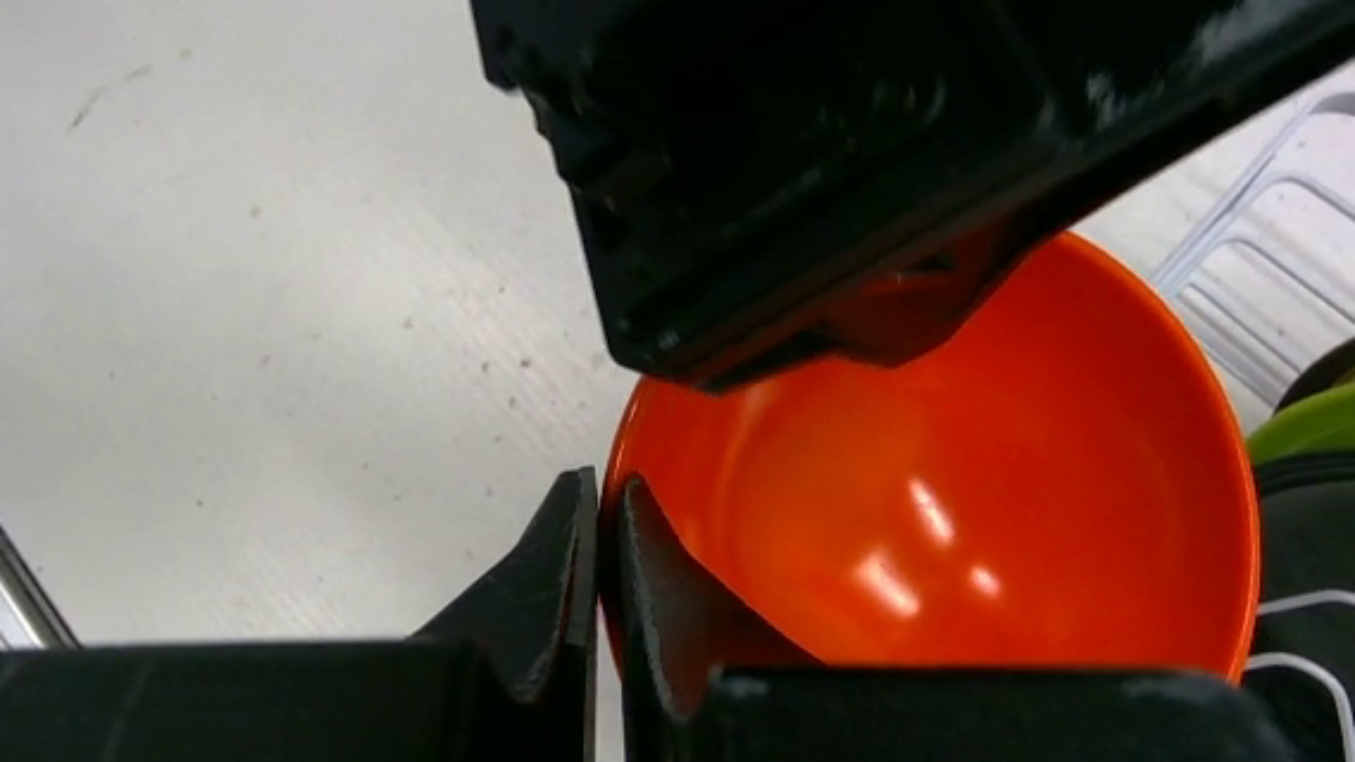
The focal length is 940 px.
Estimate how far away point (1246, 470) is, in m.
0.158
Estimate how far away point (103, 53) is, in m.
0.419
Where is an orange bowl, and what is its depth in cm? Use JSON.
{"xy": [1029, 494], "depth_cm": 18.3}
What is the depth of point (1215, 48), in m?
0.075
